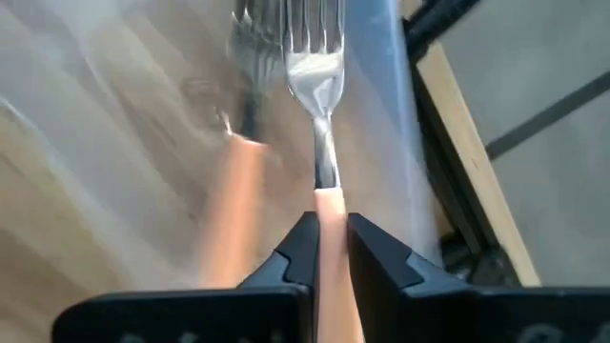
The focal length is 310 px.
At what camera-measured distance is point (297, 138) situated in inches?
7.62

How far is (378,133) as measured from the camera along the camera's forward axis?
0.198m

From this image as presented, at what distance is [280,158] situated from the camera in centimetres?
19.7

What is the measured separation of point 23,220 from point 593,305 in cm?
26.5

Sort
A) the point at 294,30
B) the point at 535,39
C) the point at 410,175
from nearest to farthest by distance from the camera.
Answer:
the point at 294,30, the point at 410,175, the point at 535,39

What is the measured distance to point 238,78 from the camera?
0.177 metres

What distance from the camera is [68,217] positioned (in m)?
0.195

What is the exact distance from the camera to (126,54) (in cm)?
16.6

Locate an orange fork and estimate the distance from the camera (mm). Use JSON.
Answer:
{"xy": [319, 81], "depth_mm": 114}

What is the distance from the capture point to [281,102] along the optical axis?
0.184 metres

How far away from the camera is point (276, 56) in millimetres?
173

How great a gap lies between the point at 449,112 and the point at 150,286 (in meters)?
0.237

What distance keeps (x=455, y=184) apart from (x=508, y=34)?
0.657 meters

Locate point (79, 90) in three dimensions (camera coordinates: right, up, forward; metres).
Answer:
(-0.128, 0.046, 0.170)

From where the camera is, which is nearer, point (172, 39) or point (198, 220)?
point (172, 39)

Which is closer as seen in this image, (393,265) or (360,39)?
(393,265)

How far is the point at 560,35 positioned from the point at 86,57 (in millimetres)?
909

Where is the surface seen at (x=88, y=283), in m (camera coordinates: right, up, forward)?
(-0.155, -0.078, 0.213)
